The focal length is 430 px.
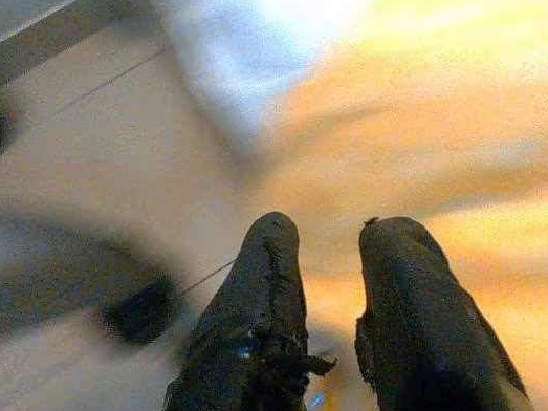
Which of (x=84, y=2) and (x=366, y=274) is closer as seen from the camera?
(x=366, y=274)

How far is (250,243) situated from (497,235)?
9.5 cm

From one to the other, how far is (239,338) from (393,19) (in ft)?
0.53

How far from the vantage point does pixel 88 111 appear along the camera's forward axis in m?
1.00

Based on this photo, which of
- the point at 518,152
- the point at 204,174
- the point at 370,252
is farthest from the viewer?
the point at 204,174

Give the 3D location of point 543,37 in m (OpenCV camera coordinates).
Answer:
(0.096, -0.060, 0.145)

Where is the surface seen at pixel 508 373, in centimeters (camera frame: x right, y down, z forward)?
(3.4, 2.4, 5.9)

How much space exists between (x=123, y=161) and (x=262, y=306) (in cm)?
91.9

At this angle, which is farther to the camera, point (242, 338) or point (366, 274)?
point (366, 274)

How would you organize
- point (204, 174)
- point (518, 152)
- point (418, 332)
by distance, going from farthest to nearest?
point (204, 174), point (518, 152), point (418, 332)

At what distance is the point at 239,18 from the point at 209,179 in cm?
64.0

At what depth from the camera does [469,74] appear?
15.5cm

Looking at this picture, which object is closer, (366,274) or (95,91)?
(366,274)

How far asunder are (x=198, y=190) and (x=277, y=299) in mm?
811

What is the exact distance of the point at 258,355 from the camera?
0.206 ft

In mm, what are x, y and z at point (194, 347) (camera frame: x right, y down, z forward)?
(-12, 22, 65)

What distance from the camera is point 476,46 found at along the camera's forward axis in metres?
0.16

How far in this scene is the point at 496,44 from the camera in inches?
6.02

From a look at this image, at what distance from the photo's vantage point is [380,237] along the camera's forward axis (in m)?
0.09

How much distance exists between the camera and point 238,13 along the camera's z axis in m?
0.24

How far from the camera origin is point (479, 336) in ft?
0.20

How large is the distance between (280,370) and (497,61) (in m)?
0.14

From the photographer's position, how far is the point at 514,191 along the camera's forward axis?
137 mm
